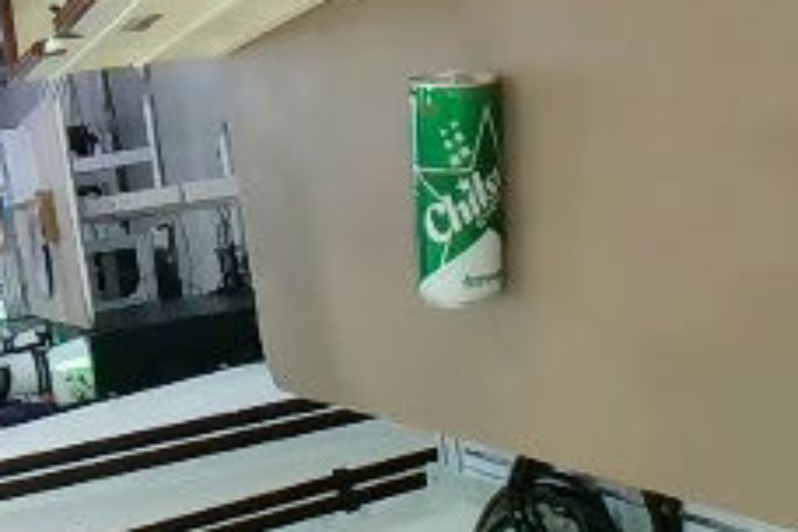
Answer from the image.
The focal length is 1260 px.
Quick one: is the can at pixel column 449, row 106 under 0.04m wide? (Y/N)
N
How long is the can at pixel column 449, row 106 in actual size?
Roughly 13.6cm.
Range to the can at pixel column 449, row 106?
69.4cm.
